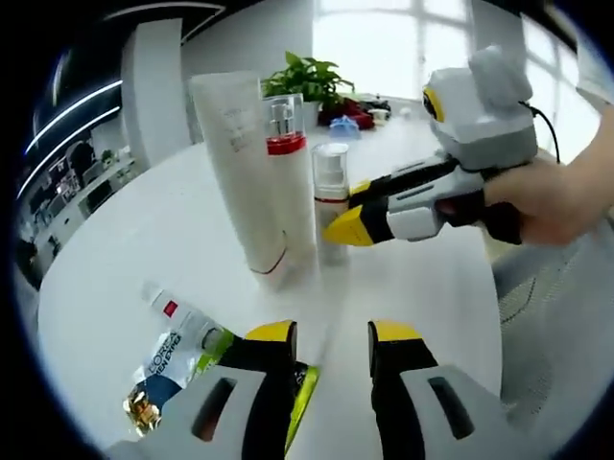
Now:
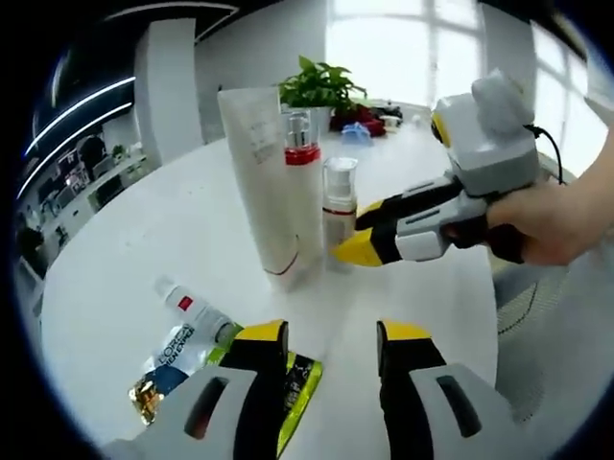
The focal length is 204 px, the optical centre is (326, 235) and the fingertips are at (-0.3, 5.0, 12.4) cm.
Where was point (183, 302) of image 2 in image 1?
[168, 307]
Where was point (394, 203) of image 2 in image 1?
[383, 183]
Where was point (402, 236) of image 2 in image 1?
[394, 212]
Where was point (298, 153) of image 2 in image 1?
[282, 142]
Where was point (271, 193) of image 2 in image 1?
[253, 184]
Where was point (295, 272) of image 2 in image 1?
[283, 270]
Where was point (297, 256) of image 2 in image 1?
[285, 253]
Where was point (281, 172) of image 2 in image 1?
[263, 162]
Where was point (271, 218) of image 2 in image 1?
[253, 212]
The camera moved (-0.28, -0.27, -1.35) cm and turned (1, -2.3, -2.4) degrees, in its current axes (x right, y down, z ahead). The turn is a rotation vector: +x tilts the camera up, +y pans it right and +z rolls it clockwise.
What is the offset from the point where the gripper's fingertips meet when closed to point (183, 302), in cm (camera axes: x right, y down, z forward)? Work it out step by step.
Match in image 1: (168, 307)
Lens distortion: too large to triangulate
Depth by eye ≈ 15.4 cm
Right of the camera ≈ -14.0 cm
Down from the camera ≈ 6.4 cm
Offset = (right, down, depth) − fingertips = (-14.0, 6.4, 15.4) − (-0.3, 5.0, 12.4) = (-13.7, 1.4, 3.0) cm
Between the fingers? no
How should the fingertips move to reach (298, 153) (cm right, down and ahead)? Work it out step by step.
Match in image 1: (282, 142)
Lens distortion: small
Corrected for the turn = (282, 142) rotated by (-1, 2.3, 2.4) degrees = (295, 145)
Parallax in y = 145 − 153 = -8 px, too small to triangulate
Depth by eye ≈ 16.1 cm
Right of the camera ≈ -2.4 cm
Down from the camera ≈ -6.9 cm
Offset = (right, down, depth) − fingertips = (-2.4, -6.9, 16.1) − (-0.3, 5.0, 12.4) = (-2.1, -11.9, 3.7) cm
Between the fingers? no
